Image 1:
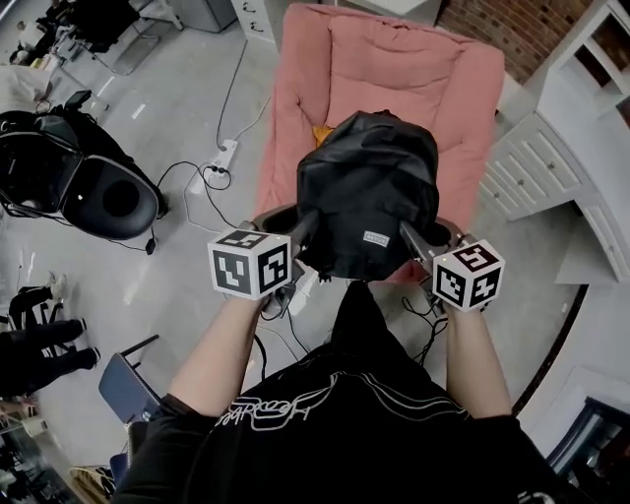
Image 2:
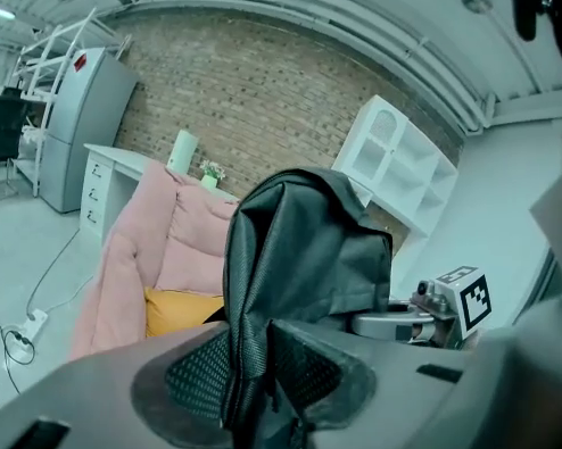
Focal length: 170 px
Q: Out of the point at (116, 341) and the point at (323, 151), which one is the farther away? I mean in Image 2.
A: The point at (323, 151).
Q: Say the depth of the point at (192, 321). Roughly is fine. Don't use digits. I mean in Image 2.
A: Three hundred forty-three millimetres.
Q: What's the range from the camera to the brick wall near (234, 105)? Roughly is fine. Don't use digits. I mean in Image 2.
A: One thousand two hundred ninety-four millimetres.
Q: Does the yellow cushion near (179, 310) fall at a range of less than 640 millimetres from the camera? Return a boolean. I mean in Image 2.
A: True
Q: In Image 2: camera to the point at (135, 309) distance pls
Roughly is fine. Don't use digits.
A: Two hundred eighty-three millimetres.
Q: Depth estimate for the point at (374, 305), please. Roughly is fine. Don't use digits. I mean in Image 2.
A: One hundred eighty-three millimetres.
